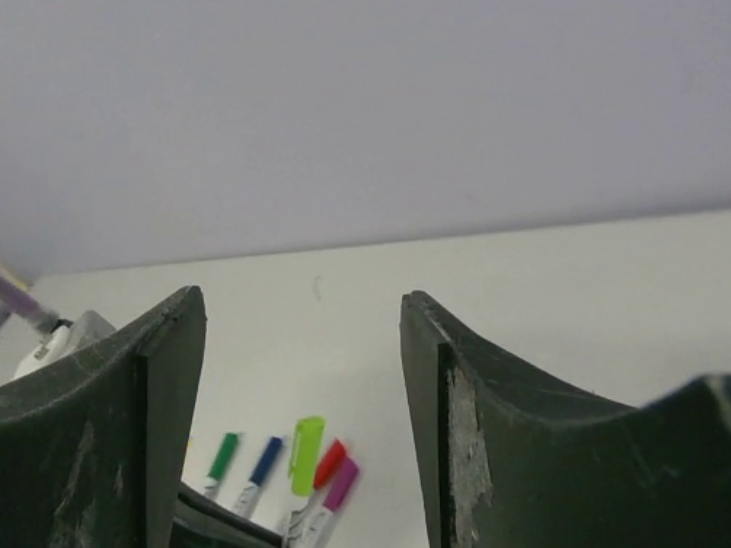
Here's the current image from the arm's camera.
1. How far are you from the purple-capped pen? Measure from the fingertips. Answer in mm. Just the number.
341
